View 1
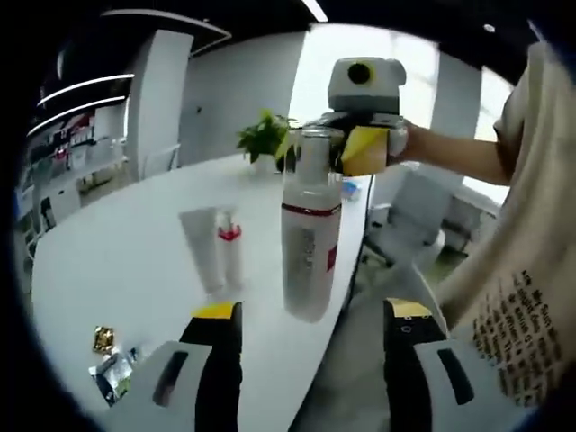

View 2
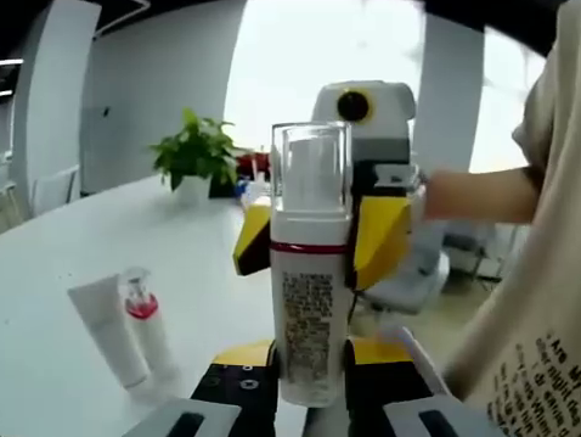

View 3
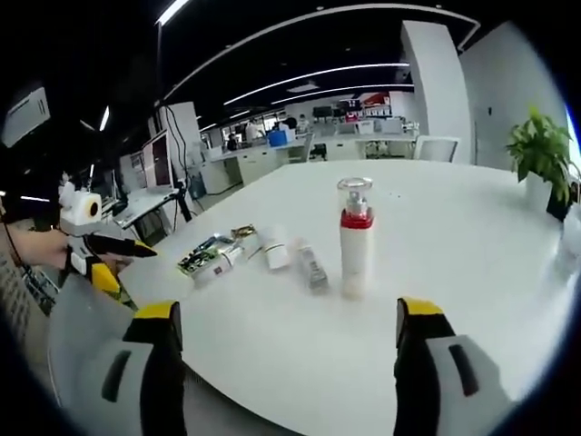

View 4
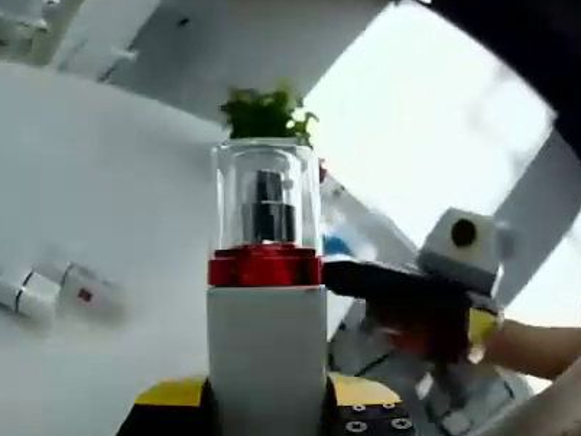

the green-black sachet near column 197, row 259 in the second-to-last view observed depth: 42.6 centimetres
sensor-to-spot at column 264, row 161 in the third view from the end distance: 144.8 centimetres
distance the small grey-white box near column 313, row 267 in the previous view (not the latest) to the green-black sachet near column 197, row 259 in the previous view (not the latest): 29.5 centimetres
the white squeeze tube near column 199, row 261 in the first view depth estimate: 25.5 centimetres
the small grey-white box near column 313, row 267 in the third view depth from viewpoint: 29.4 centimetres
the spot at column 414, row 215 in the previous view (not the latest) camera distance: 40.9 centimetres
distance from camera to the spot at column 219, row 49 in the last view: 258.2 centimetres
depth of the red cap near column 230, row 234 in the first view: 30.0 centimetres
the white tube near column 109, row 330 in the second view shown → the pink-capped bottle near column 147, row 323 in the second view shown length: 5.9 centimetres
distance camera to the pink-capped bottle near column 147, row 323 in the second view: 25.8 centimetres
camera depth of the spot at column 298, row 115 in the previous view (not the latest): 533.4 centimetres
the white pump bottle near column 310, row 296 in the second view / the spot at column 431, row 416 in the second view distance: 5.5 centimetres
